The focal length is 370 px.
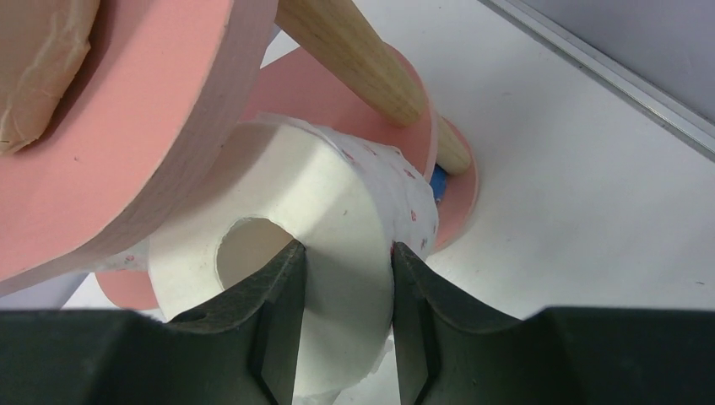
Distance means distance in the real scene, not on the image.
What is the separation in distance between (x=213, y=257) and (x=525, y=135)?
0.357m

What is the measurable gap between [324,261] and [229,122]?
5.7cm

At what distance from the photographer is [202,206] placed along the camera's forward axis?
5.71 inches

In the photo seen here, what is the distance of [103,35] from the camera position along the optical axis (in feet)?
0.385

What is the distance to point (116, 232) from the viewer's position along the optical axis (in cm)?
10.9

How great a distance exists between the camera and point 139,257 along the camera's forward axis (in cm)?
26.0

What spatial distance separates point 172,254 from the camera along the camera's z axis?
15.3cm

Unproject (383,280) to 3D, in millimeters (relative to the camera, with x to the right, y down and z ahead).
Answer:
(9, 27, 126)

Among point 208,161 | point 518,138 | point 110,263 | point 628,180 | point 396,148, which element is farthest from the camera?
point 518,138

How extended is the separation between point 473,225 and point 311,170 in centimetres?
31.4

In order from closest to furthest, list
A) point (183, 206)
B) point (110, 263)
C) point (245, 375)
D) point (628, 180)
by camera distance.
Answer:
1. point (245, 375)
2. point (183, 206)
3. point (110, 263)
4. point (628, 180)

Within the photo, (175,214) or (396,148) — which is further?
(396,148)

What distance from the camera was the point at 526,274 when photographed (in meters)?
0.374

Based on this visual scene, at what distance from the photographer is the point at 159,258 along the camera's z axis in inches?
6.10

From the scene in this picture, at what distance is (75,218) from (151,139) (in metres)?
0.040

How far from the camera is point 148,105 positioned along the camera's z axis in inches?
4.02

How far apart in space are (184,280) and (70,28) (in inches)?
3.82

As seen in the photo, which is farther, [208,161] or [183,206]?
[183,206]

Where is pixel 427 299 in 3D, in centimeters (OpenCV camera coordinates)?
(1.6, 2.2, 8.5)

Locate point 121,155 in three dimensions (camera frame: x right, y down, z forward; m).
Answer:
(-0.069, -0.014, 0.105)

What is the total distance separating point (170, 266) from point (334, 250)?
7.6cm

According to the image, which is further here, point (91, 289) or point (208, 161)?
point (91, 289)

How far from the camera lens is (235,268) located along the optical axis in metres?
0.153
